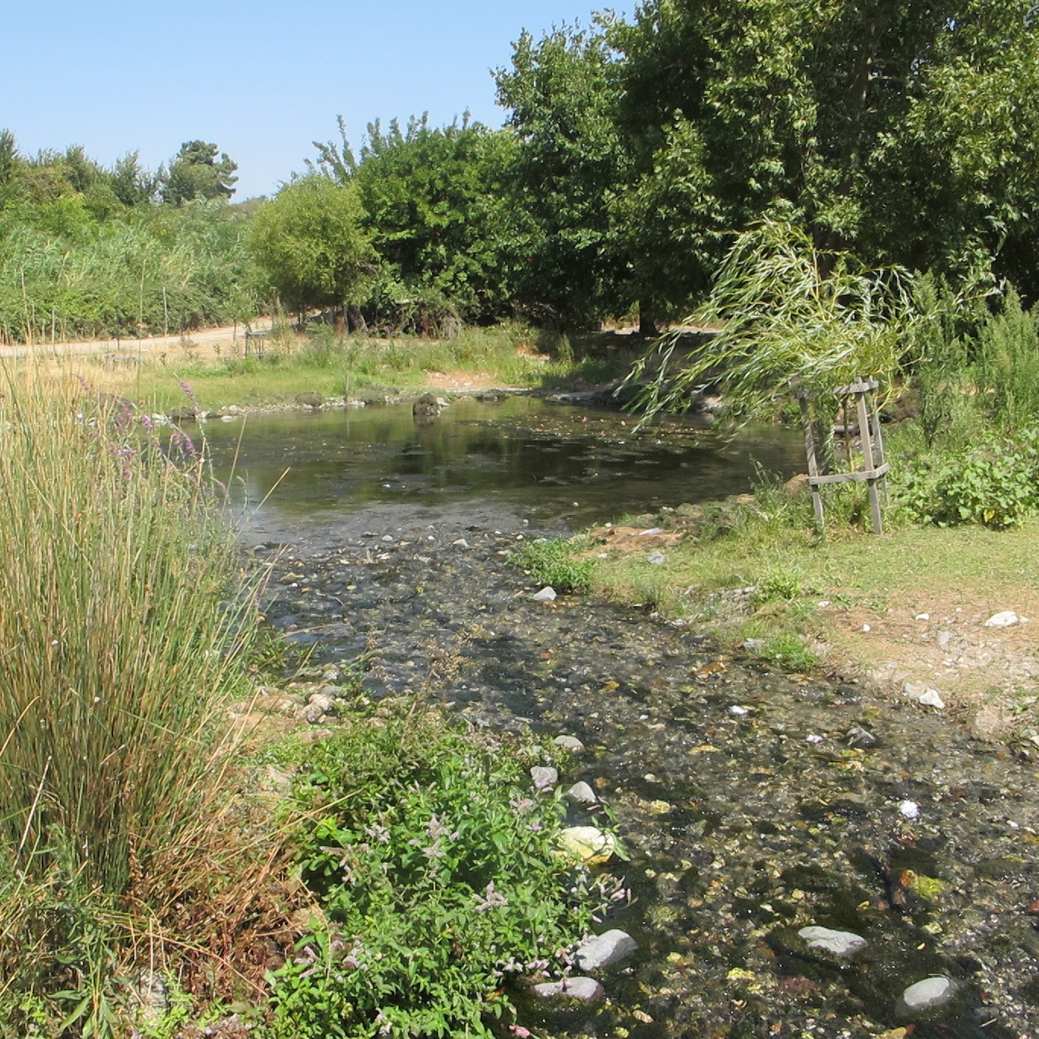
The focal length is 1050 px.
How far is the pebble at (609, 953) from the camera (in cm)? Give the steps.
Edges: (574, 960), (635, 940)
Actual size ≈ 24.3 cm
Size in the image = √((635 - 574)² + (960 - 940)²) = 64 px
Distance = focal length · actual size / size in the image = 1050 · 24.3 / 64 = 398.7 cm
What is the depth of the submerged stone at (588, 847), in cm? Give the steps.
Edges: (560, 843), (616, 843)
Actual size ≈ 24.8 cm
Size in the image = 616 - 560 = 56 px
Distance = focal length · actual size / size in the image = 1050 · 24.8 / 56 = 465.0 cm
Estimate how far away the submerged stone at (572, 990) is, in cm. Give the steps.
Edges: (533, 985), (603, 993)
Actual size ≈ 25.5 cm
Size in the image = √((603 - 533)² + (993 - 985)²) = 70 px
Distance = focal length · actual size / size in the image = 1050 · 25.5 / 70 = 382.5 cm
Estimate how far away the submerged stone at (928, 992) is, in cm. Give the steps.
Edges: (900, 1000), (955, 986)
Actual size ≈ 20.3 cm
Size in the image = √((955 - 900)² + (1000 - 986)²) = 57 px
Distance = focal length · actual size / size in the image = 1050 · 20.3 / 57 = 373.9 cm
